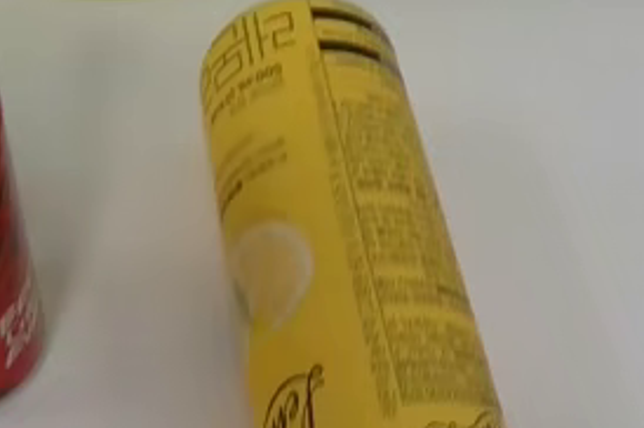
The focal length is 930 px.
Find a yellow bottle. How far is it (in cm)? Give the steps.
Pixel: (363, 313)
Edge pixels: (250, 391), (485, 354)
Span in the image = √((485 - 250)² + (391 - 354)²) = 238 px
Real span ≈ 5.9 cm
Depth = focal length · real span / span in the image = 930 · 5.9 / 238 = 23.1 cm
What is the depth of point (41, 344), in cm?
26.7
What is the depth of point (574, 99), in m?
0.36
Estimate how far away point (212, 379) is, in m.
0.27
